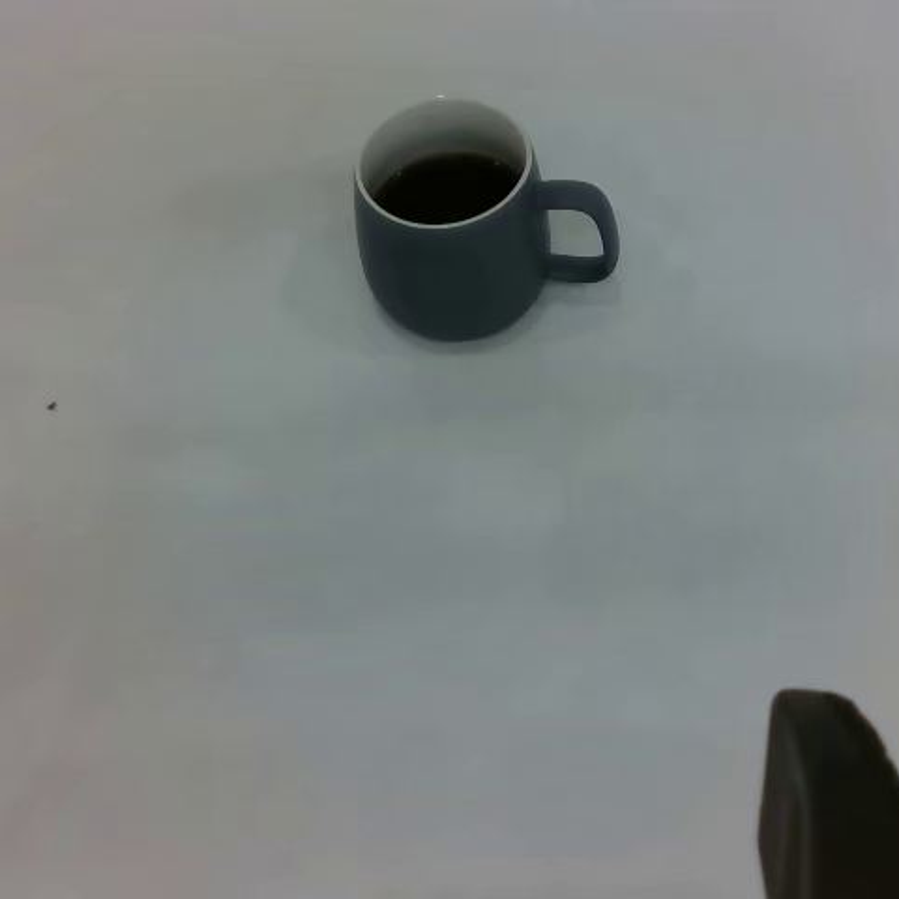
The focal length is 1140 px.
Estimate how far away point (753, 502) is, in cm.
50.6
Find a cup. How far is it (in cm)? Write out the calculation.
Location: (450, 263)
Edges: (418, 105), (524, 313)
Size in pixels = √((524 − 418)² + (313 − 105)²) = 233 px
Physical size ≈ 10.8 cm
Distance = focal length × physical size / size in pixels = 1140 × 10.8 / 233 = 52.8 cm
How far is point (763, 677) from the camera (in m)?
0.47
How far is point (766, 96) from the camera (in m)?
0.63
